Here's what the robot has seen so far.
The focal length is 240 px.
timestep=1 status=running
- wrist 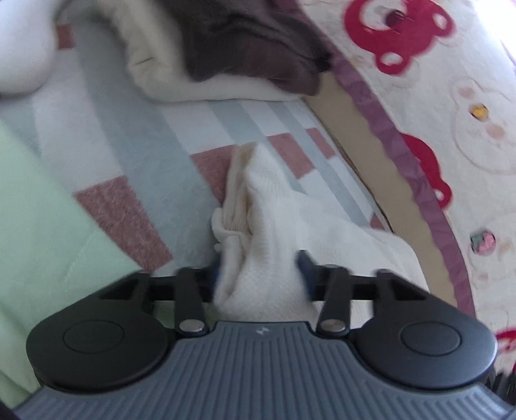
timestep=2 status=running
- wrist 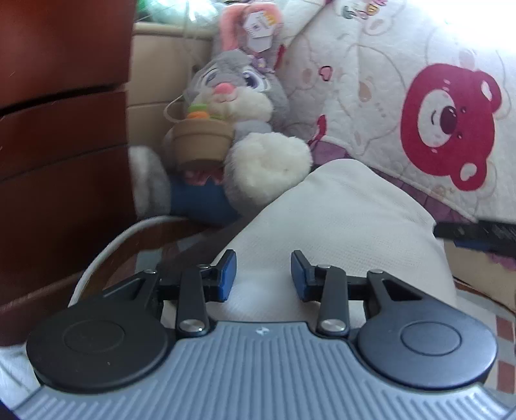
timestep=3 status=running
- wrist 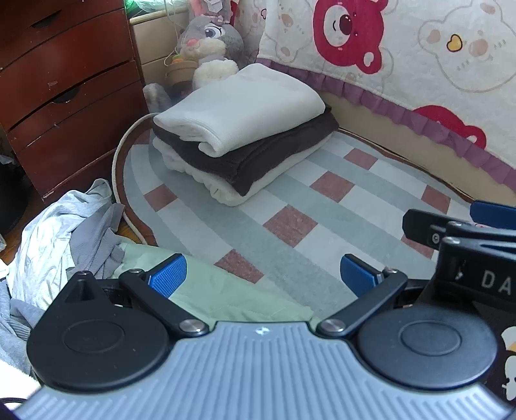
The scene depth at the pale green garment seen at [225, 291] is 0.30 metres.
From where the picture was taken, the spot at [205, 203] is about 0.45 metres away.
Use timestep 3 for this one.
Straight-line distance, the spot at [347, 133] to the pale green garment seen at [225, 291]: 0.51 metres.
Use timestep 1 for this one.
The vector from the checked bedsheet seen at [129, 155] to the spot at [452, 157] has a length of 0.52 metres.
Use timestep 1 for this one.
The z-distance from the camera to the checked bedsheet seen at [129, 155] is 0.17 metres.
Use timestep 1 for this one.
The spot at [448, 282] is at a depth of 0.43 metres.
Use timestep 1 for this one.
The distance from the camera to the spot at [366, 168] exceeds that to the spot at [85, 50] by 0.29 metres.
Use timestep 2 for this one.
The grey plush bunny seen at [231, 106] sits 0.35 metres from the camera.
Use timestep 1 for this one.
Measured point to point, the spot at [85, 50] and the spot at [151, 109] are 0.15 metres apart.
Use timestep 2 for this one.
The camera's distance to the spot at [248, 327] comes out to 0.06 metres.
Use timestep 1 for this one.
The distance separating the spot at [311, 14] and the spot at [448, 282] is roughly 0.69 metres.
